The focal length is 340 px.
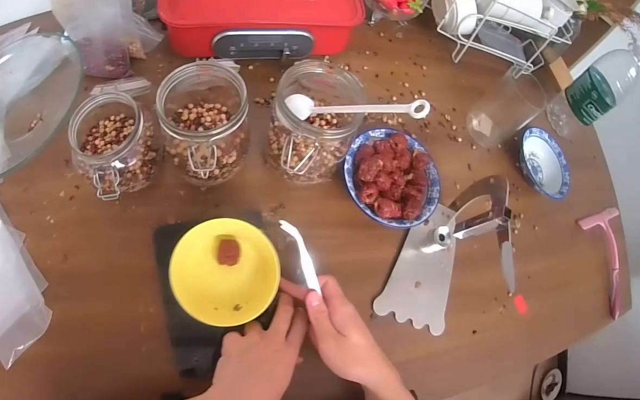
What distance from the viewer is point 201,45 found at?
44.0cm

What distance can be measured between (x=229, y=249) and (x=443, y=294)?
31.3 centimetres

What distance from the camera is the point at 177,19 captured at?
0.408m

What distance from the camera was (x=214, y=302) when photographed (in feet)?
1.205

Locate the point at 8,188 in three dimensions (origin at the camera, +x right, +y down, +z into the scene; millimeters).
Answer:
(-480, -29, 352)

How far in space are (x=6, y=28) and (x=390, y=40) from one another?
2.910 ft

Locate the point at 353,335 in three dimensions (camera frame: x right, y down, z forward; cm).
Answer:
(3.8, 13.7, 32.2)

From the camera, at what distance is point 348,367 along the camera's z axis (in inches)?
12.22

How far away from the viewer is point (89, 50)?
0.401 meters

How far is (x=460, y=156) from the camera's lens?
552mm

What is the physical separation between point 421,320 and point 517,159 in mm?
380

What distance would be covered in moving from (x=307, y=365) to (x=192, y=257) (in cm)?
22.1

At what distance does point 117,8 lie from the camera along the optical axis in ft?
1.126

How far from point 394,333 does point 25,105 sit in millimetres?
703

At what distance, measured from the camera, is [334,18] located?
0.463 m

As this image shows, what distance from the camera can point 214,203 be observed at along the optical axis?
1.410 feet

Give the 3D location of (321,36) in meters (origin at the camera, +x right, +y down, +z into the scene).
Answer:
(0.011, -0.254, 0.477)
